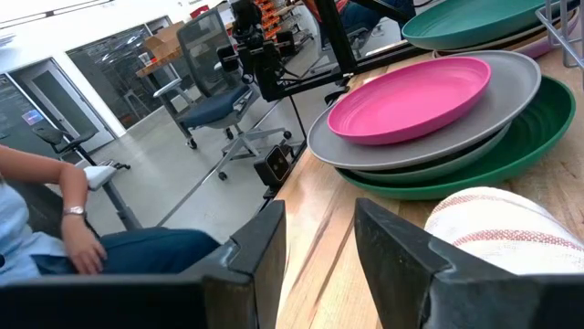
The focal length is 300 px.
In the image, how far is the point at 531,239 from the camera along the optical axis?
0.475ft

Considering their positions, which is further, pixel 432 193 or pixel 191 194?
pixel 191 194

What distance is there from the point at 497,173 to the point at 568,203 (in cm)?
5.1

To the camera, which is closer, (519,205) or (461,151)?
(519,205)

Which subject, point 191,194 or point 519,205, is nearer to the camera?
point 519,205

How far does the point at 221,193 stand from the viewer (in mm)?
2041

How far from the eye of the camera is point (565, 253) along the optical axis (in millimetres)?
136

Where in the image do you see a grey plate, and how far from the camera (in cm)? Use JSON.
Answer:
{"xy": [456, 133], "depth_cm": 28.9}

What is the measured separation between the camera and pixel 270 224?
0.276ft

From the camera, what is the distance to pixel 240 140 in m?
2.305

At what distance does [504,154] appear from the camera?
0.934ft

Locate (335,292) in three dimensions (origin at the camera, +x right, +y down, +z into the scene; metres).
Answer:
(0.038, 0.109, 0.248)

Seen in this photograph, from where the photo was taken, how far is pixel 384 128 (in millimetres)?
368

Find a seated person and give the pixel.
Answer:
[80, 242]

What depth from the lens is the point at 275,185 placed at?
440mm

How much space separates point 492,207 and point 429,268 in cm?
14.2

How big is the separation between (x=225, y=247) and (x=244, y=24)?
2.783ft

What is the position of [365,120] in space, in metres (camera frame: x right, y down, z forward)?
(0.102, -0.058, 0.402)

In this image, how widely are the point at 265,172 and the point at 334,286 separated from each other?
0.222 metres
